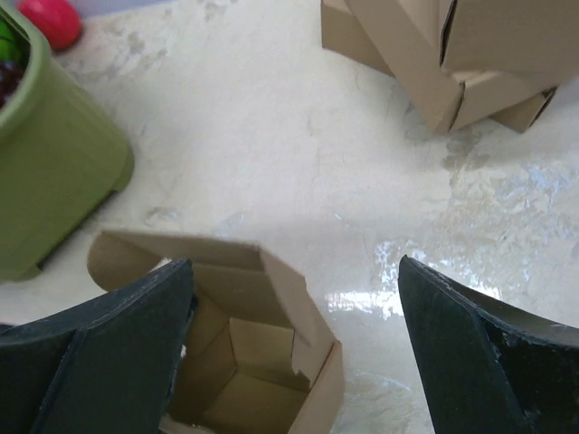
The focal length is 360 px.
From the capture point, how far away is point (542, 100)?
1.025ft

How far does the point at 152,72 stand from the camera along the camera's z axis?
0.496m

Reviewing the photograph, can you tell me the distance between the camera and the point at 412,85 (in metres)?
0.318

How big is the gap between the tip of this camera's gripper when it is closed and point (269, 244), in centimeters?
23.1

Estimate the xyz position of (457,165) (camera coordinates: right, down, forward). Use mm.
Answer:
(167, -60, 368)

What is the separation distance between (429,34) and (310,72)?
19.2 cm

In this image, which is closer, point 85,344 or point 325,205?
point 85,344

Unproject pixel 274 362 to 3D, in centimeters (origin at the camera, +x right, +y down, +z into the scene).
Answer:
(-1.9, 12.2, 30.9)

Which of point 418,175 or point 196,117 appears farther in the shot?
point 196,117

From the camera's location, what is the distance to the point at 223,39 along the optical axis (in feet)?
1.612

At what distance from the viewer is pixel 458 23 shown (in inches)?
8.83

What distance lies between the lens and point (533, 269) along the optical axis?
322 mm

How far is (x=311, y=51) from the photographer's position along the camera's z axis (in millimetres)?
453

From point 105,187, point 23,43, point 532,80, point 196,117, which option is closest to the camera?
point 532,80

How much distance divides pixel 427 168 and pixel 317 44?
22.0cm

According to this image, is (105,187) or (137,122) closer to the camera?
(105,187)

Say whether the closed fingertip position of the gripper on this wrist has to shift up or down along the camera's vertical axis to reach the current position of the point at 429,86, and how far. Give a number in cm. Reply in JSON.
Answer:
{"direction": "up", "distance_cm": 13.1}

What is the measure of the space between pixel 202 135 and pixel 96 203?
148 mm

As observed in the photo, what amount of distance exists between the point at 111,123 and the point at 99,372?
39.5cm

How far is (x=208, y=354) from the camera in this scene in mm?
290

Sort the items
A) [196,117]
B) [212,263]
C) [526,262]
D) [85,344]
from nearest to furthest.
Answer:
[85,344] → [212,263] → [526,262] → [196,117]

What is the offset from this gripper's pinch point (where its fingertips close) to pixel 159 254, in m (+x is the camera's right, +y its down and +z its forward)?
(-0.087, 0.003, 0.079)

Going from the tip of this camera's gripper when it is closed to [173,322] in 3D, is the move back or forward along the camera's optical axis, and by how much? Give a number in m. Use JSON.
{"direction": "back", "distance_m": 0.021}

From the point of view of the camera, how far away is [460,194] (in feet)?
1.170

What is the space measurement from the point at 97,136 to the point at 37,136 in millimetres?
66

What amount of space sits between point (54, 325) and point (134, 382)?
0.104 feet

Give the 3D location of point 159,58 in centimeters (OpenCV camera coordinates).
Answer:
(-19.5, -23.4, 50.3)
